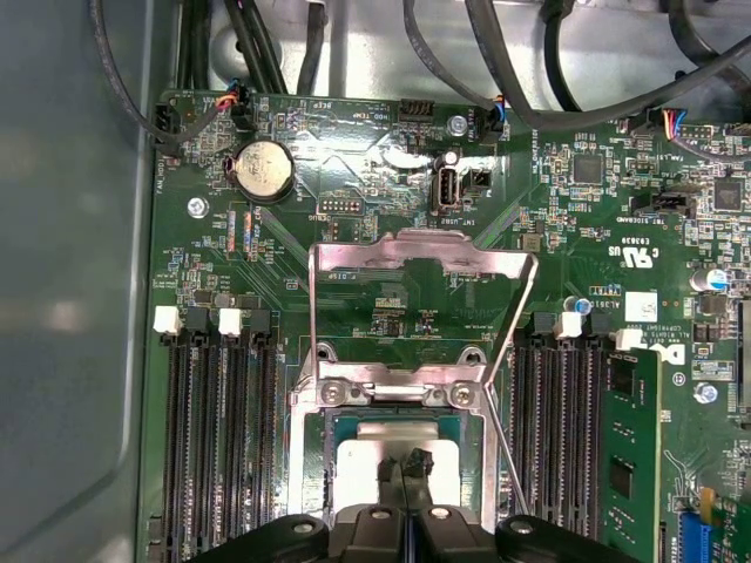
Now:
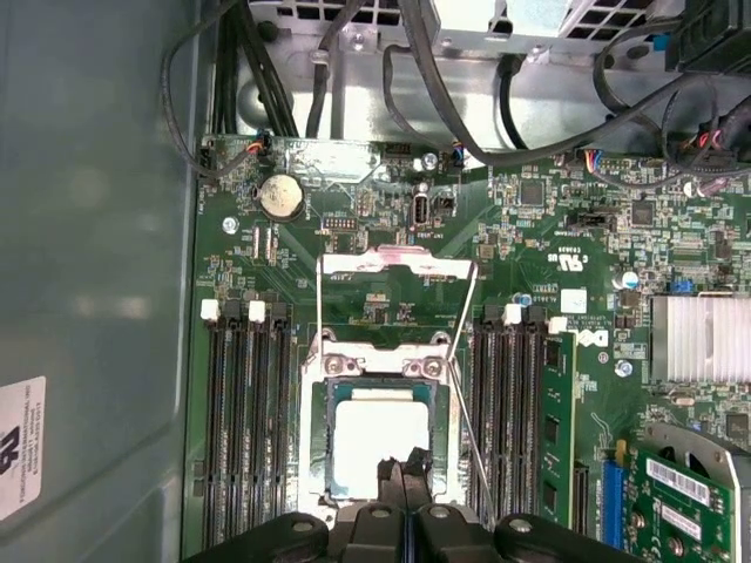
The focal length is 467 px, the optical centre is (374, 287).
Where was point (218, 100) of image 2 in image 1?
[186, 49]
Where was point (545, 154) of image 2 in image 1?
[608, 116]
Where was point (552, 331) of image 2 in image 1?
[621, 347]
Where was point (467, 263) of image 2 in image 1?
[520, 255]
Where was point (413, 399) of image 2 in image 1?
[438, 435]
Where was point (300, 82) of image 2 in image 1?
[290, 29]
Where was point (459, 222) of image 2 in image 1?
[495, 204]
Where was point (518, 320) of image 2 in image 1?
[576, 333]
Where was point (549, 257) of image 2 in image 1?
[610, 250]
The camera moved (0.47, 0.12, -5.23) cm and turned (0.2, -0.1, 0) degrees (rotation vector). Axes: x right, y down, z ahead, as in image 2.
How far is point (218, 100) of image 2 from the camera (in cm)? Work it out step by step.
Match in image 1: (186, 49)
Lens distortion: small
Corrected for the turn = (186, 49) rotated by (-0.2, 0.1, 0) degrees = (187, 51)
Disparity in y = 51 - 100 = -49 px
Pixels from centre = 51 - 287 = -236 px
Depth = (focal length · move down - pixels from centre · move ahead) / disparity = (467 · 0.12 - (-236) · (-5.23)) / (-49) = (56.04 - 1234.28) / (-49) = -1178.24 / (-49) = 24.0 cm
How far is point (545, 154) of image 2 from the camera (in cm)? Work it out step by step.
Match in image 1: (608, 116)
Lens distortion: small
Corrected for the turn = (608, 116) rotated by (-0.2, 0.1, 0) degrees = (609, 118)
Disparity in x = 609 - 545 = 64 px
Pixels from centre = 609 - 374 = 235 px
Depth = (focal length · move right - pixels from centre · move ahead) / disparity = (467 · 0.47 - 235 · (-5.23)) / 64 = (219.49 - (-1229.05)) / 64 = 1448.54 / 64 = 22.6 cm
